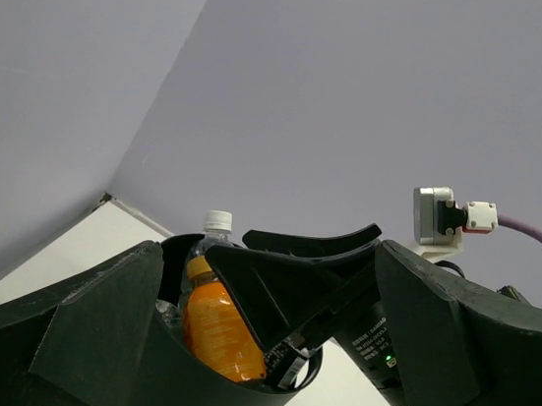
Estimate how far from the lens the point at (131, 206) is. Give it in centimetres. about 85.8 centimetres
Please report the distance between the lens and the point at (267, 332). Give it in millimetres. about 246 millimetres
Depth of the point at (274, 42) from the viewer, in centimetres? about 69.7 centimetres
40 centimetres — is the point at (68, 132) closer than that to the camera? no
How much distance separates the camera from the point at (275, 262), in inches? about 9.7 inches
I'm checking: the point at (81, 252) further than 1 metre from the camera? no
